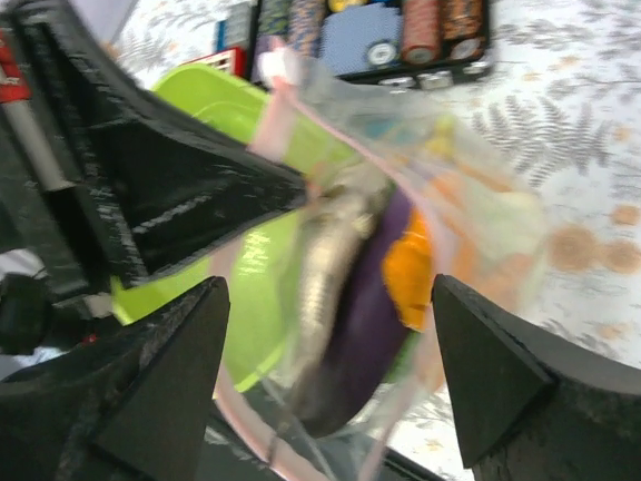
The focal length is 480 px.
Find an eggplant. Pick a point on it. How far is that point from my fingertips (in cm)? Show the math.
Where the fingertips would meet: at (329, 286), depth ≈ 14.9 cm
Eggplant: at (342, 382), depth ≈ 25.4 cm
Ahead = object depth − fingertip depth = 25.4 − 14.9 = 10.5 cm
Right of the fingertips ≈ 0.6 cm
Down from the fingertips ≈ 6.4 cm
Total distance = √(ahead² + right² + down²) = √(10.5² + 0.6² + 6.4²) = 12.3 cm
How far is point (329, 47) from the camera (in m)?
0.576
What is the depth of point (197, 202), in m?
0.190
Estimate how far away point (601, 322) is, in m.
0.416
